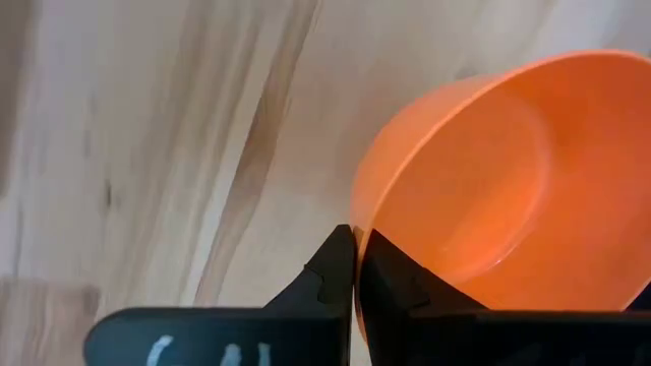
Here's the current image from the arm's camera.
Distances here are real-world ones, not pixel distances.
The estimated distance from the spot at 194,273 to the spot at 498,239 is 15.9 cm.
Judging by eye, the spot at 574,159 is 13.6 cm from the camera.
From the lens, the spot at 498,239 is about 15.4 cm away.
